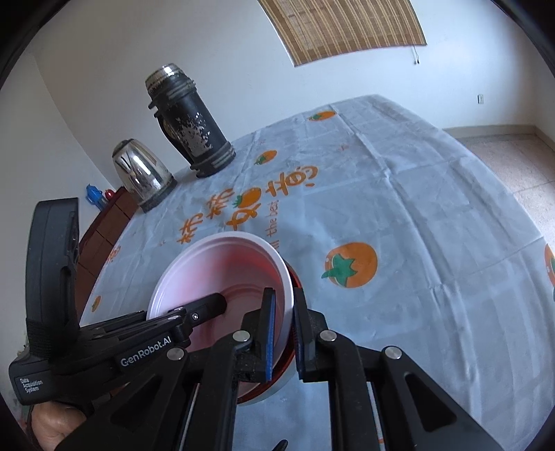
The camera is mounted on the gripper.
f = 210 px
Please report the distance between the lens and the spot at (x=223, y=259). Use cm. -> 16.7cm
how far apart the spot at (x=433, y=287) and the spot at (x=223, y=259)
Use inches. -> 7.1in
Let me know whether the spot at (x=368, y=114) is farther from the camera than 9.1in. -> yep
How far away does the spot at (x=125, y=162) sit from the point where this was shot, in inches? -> 19.5in
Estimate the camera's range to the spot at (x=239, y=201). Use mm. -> 367mm
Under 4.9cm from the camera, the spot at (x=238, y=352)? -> nope
